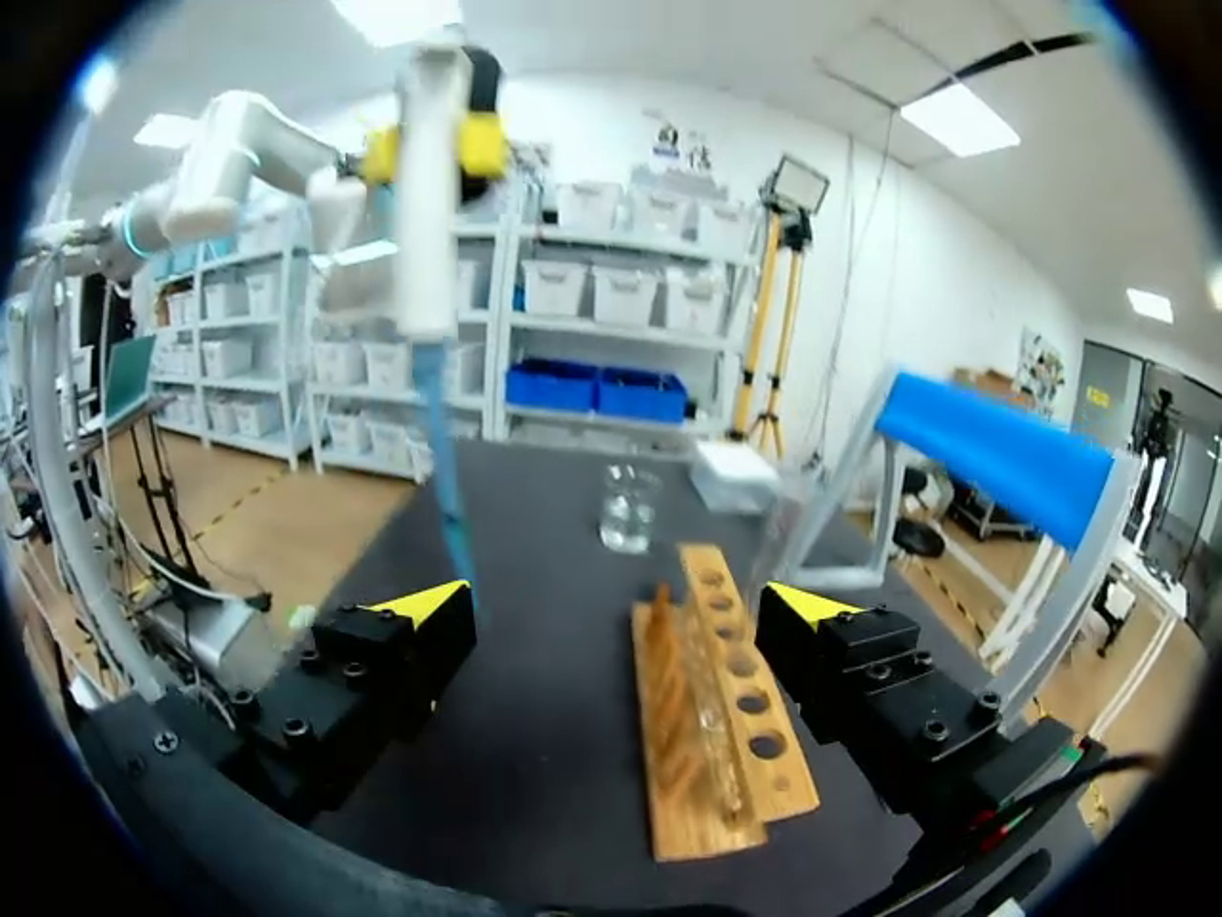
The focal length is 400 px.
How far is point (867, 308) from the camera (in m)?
2.281
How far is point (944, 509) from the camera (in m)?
2.270
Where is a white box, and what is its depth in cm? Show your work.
Pixel: (625, 295)
Endpoints: (596, 294), (653, 299)
Apparent span = sqrt((653 - 596)**2 + (299 - 294)**2) = 57 px
Real span ~ 24.8 cm
Distance = focal length * real span / apparent span = 400 * 24.8 / 57 = 174.0 cm
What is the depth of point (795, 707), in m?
0.258
